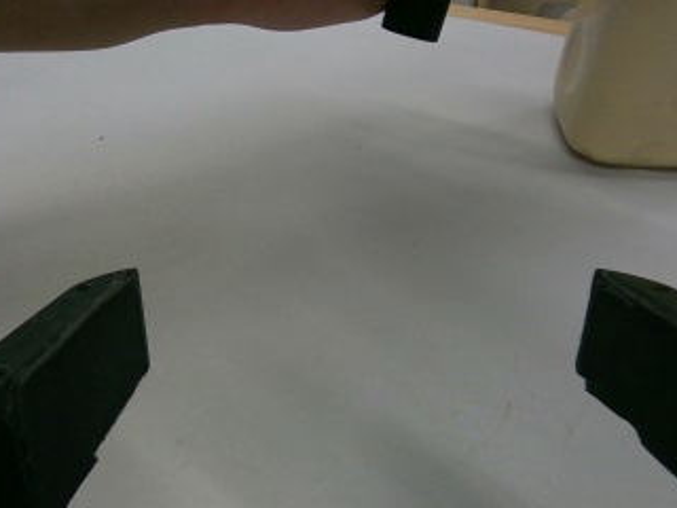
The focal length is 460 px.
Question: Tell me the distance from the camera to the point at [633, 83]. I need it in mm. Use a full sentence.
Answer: The depth of the point at [633, 83] is 203 millimetres.

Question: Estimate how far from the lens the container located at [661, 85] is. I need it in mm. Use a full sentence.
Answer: Along the camera's viewing axis, the container located at [661, 85] is 200 millimetres out.

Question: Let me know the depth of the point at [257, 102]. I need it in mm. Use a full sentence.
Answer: The range from the camera to the point at [257, 102] is 309 millimetres.

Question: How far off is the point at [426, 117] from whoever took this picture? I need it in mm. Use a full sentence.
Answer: The distance between the lens and the point at [426, 117] is 284 millimetres.

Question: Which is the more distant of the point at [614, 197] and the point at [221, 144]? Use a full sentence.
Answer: Of the point at [614, 197] and the point at [221, 144], the one farther from the camera is the point at [221, 144].

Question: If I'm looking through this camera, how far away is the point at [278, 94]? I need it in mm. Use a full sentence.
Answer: The point at [278, 94] appears at a camera distance of 318 millimetres.

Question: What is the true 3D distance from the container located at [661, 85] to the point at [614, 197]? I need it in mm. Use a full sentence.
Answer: The vector from the container located at [661, 85] to the point at [614, 197] has a length of 50 millimetres.

